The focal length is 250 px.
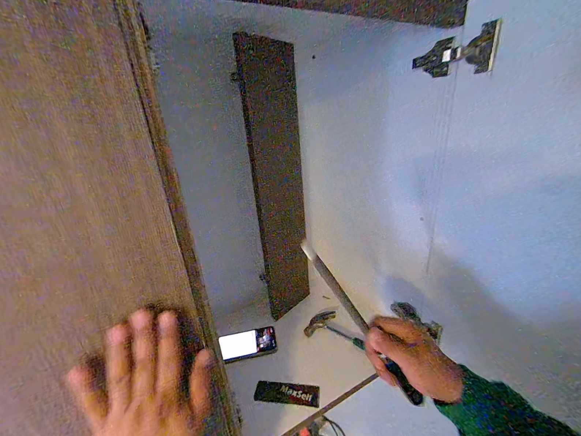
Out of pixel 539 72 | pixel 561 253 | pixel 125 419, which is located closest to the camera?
pixel 125 419

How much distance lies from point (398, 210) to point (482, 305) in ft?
0.77

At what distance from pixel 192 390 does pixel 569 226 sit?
0.43 meters

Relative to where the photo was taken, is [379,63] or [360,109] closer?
[379,63]

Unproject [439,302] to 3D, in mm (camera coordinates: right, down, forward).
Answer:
(317, 180, 532)

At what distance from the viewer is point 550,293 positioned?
344 millimetres

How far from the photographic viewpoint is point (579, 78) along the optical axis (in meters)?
0.20

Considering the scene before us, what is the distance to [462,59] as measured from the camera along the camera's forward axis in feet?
1.23

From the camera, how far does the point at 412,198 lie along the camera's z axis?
20.30 inches

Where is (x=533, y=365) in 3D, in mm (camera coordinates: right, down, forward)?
(414, 251, 425)

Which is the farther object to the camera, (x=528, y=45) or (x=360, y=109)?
(x=360, y=109)

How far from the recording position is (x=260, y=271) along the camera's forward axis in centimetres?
63.0

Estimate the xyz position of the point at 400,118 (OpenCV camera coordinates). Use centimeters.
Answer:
(22.5, -20.3, 51.0)

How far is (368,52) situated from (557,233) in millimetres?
470

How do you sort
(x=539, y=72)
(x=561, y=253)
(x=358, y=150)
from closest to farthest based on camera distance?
(x=539, y=72)
(x=561, y=253)
(x=358, y=150)

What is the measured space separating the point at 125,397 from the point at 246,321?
1.309 feet

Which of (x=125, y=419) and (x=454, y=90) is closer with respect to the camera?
(x=125, y=419)

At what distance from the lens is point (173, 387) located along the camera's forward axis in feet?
0.83

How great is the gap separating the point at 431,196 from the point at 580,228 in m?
0.23

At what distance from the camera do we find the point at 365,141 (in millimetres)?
610

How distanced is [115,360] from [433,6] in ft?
2.12

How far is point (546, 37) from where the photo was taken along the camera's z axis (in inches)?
10.00

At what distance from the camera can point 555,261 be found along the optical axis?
1.001 feet
